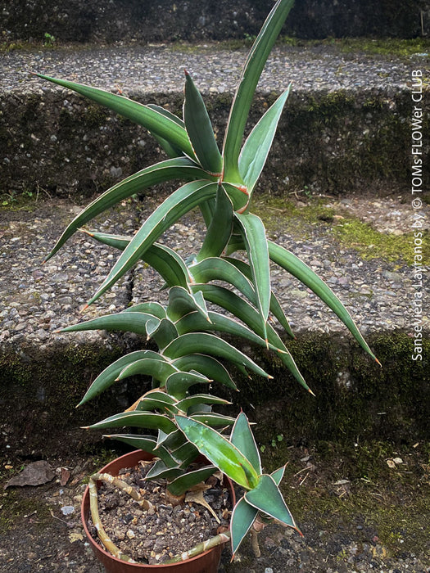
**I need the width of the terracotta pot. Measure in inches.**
Approx. 5.5 in

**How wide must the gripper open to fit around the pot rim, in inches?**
Approx. 5.6 in

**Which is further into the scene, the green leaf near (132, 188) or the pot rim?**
The pot rim

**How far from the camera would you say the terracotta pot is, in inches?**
Approx. 29.7 in

